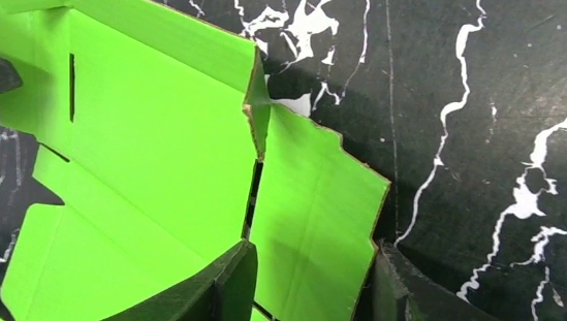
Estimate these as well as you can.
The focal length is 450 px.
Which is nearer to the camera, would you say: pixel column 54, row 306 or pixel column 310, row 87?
pixel column 310, row 87

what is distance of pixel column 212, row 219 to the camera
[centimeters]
~18.4 centimetres

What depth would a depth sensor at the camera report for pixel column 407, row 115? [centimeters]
~14.6 centimetres

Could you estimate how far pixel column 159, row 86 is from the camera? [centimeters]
~19.2 centimetres

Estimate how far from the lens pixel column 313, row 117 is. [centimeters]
~16.7 centimetres

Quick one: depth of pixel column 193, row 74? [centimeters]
~18.0 centimetres

